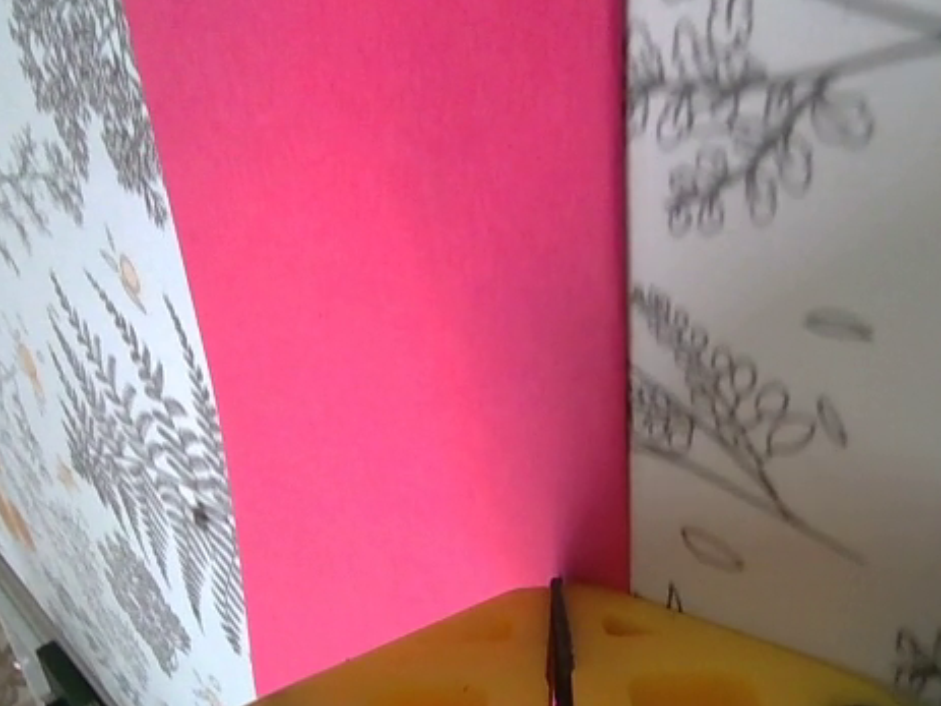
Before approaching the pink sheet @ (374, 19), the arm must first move 19 millimetres left and 65 millimetres up.
